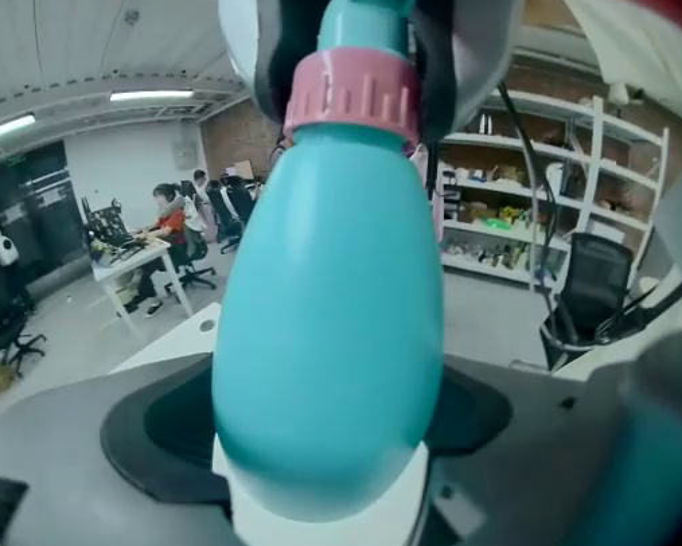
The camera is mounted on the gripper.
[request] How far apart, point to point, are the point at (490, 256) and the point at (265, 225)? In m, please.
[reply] 2.948 m.
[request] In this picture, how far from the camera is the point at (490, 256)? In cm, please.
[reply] 230.4 cm.
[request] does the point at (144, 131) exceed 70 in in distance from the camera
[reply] Yes.
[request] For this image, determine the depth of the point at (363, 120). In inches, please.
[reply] 2.3 in.
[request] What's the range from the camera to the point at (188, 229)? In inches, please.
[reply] 66.7 in.
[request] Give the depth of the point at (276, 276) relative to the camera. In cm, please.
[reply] 6.0 cm.
